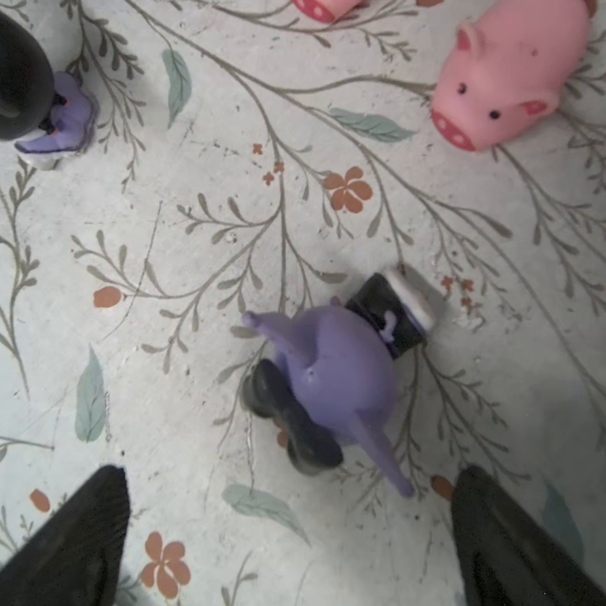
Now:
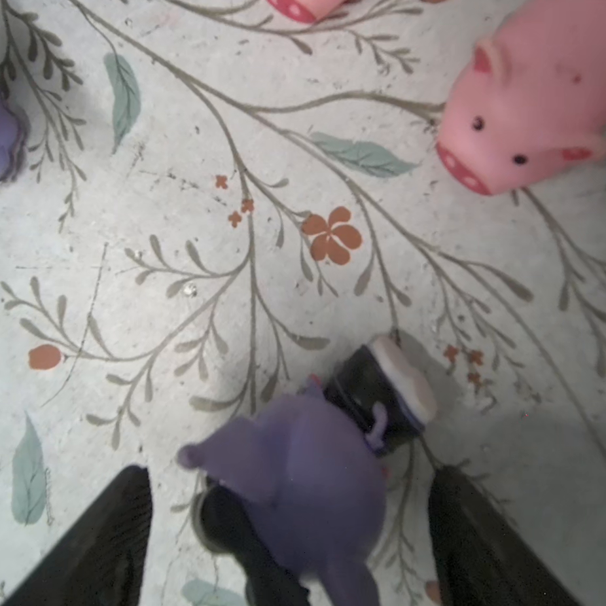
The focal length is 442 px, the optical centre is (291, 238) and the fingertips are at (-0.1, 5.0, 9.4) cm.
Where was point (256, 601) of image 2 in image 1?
[298, 446]
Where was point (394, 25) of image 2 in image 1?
[396, 24]
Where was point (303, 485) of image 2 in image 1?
[332, 357]
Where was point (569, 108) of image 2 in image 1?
[529, 73]
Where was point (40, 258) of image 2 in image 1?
[105, 214]
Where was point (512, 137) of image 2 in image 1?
[488, 97]
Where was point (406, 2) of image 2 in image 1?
[405, 7]
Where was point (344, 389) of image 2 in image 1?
[361, 303]
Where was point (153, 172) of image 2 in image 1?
[201, 142]
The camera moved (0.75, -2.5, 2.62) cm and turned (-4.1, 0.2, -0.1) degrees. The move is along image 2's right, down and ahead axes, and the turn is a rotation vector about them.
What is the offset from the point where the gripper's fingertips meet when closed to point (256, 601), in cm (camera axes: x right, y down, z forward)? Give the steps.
Match in image 1: (298, 446)
Lens distortion: small
With the camera's turn undone = (298, 446) rotated by (4.1, -0.2, 0.1) degrees = (296, 409)
Parallax in y = 409 − 601 = -192 px
Pixels from centre = 409 − 238 = 171 px
Depth = (focal length × move down − pixels from centre × move ahead) ÷ parallax = (442 × (-2.5) − 171 × 2.62) ÷ (-192) = (-1105 − 448.02) ÷ (-192) = -1553.02 ÷ (-192) = 8.1 cm
Right of the camera ≈ -0.6 cm
Down from the camera ≈ 6.2 cm
From the fingertips = (right, down, depth) − fingertips = (-0.6, 6.2, 8.1) − (-0.1, 5.0, 9.4) = (-0.5, 1.2, -1.3) cm
Is that point where the fingertips would close? yes
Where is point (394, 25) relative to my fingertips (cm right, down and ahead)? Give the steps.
Match in image 1: (396, 24)
Lens distortion: small, but non-square pixels can throw off triangulation
Depth by eye ≈ 11.9 cm
Right of the camera ≈ 2.8 cm
Down from the camera ≈ -5.4 cm
From the fingertips = (right, down, depth) − fingertips = (2.8, -5.4, 11.9) − (-0.1, 5.0, 9.4) = (2.9, -10.4, 2.5) cm
Is that point where the fingertips would close? no
